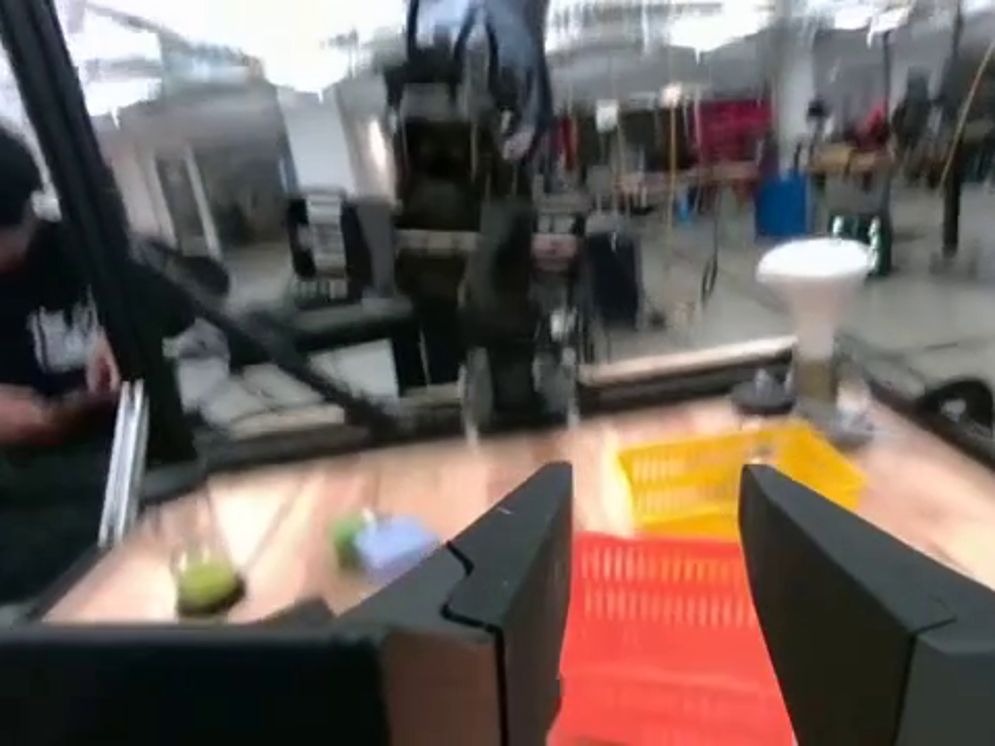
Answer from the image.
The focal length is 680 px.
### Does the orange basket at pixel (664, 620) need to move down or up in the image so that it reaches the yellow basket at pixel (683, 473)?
Up.

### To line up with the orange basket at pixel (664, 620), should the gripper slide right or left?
Right.

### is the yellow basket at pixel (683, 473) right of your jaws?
Yep.

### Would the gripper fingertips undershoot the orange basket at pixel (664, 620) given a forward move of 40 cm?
Nope.

